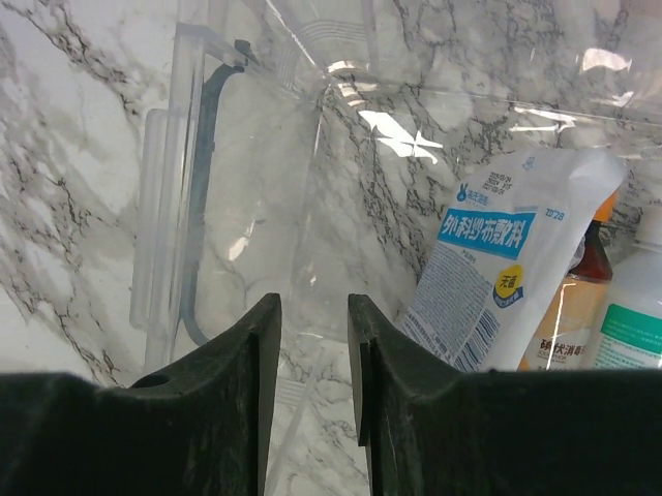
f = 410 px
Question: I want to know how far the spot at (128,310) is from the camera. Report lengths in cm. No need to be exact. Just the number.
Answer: 25

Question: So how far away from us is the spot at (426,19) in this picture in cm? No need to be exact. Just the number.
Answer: 20

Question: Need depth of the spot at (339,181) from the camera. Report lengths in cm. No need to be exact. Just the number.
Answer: 22

